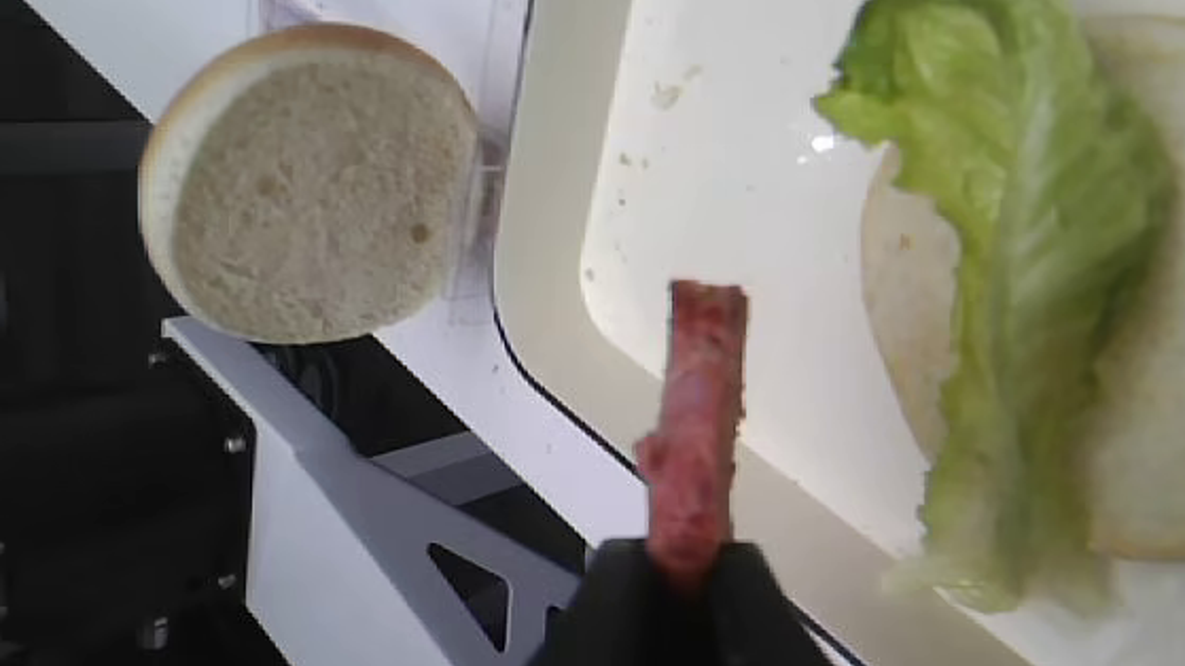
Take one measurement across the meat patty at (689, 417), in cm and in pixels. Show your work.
Actual size ≈ 3.7 cm
Edge pixels: (674, 587), (701, 283)
Size in pixels = √((701 − 674)² + (587 − 283)²) = 305 px
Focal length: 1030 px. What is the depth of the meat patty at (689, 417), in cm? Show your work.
Distance = focal length × actual size ÷ size in pixels = 1030 × 3.7 ÷ 305 = 12.5 cm
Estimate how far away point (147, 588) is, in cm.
41.1
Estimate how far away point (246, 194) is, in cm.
26.4
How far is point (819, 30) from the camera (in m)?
0.222
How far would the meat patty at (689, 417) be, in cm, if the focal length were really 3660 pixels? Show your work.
Distance = focal length × actual size ÷ size in pixels = 3660 × 3.7 ÷ 305 = 44.4 cm
